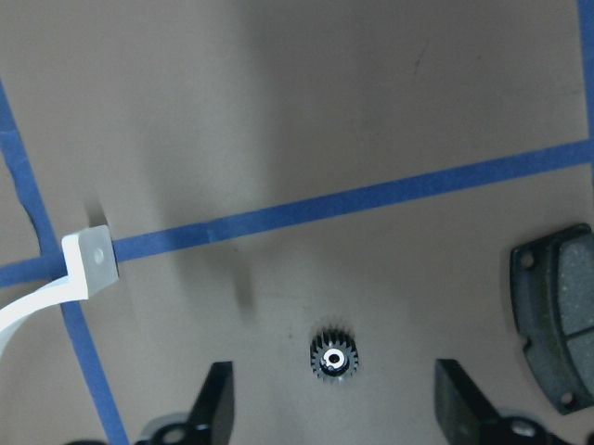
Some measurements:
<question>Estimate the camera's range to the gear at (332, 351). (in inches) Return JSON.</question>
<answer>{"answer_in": 7.6}</answer>
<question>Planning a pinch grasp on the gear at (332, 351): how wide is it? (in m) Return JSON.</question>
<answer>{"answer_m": 0.022}</answer>
